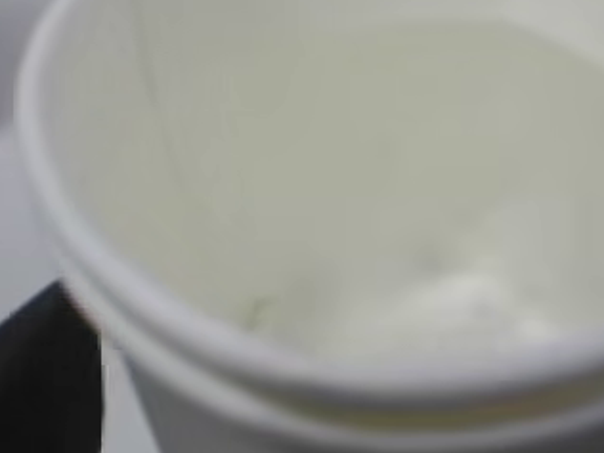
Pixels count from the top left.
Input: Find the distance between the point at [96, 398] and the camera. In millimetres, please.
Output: 121
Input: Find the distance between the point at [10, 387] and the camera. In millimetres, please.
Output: 96
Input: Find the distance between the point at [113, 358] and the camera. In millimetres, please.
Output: 171
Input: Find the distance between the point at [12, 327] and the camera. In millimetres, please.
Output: 106
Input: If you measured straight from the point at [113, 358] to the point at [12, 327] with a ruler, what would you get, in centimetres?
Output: 6.6
